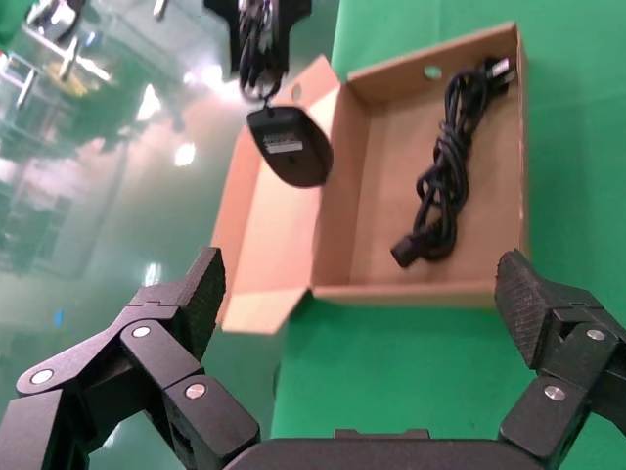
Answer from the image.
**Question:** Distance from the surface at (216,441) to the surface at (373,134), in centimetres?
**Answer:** 43.2 centimetres

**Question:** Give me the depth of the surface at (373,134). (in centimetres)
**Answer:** 47.3 centimetres

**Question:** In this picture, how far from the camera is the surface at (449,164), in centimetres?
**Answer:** 36.9 centimetres

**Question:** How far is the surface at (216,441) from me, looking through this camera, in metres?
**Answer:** 0.075 metres

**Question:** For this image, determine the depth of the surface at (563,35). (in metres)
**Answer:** 0.372 metres

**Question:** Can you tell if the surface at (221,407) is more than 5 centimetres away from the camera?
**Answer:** Yes

